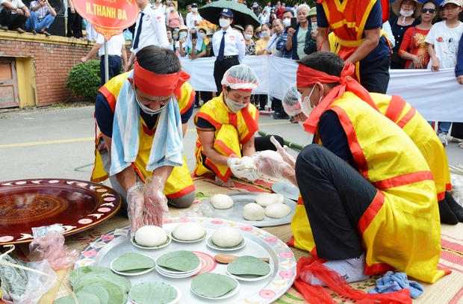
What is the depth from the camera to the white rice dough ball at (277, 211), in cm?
268.2
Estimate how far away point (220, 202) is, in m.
2.818
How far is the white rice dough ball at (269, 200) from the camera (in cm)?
287.7
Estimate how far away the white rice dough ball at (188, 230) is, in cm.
218.4
